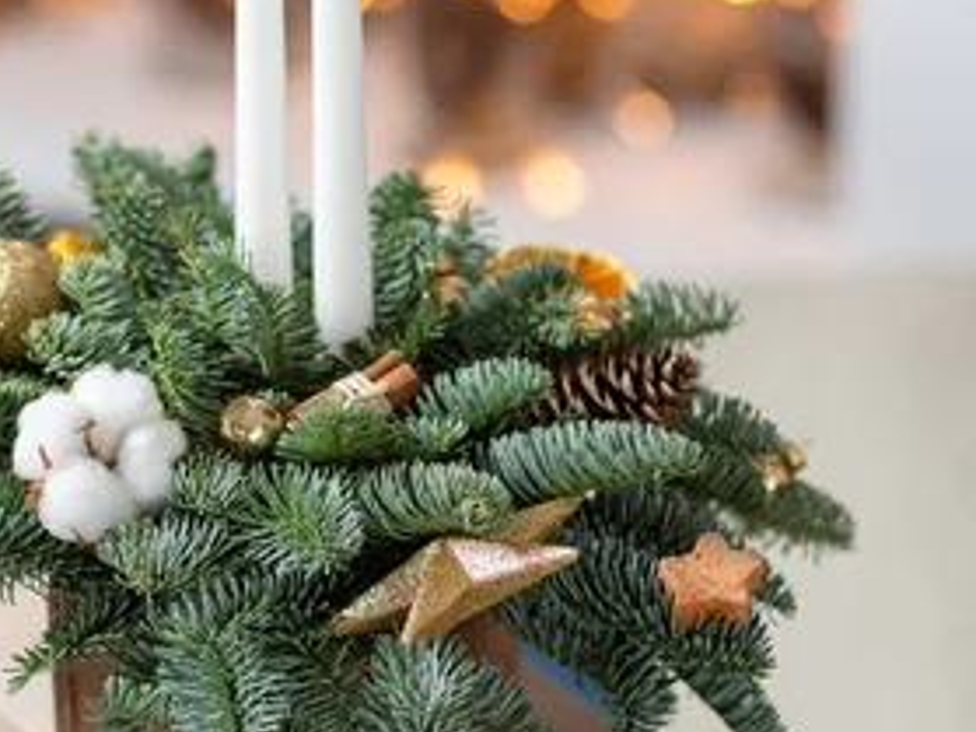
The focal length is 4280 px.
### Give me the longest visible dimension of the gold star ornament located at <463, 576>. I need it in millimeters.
About 82 millimeters

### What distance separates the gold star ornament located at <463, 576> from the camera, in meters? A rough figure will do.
About 1.31 meters

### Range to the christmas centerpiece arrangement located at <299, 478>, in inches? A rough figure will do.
About 52 inches

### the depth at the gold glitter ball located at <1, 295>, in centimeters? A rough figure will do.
About 142 centimeters

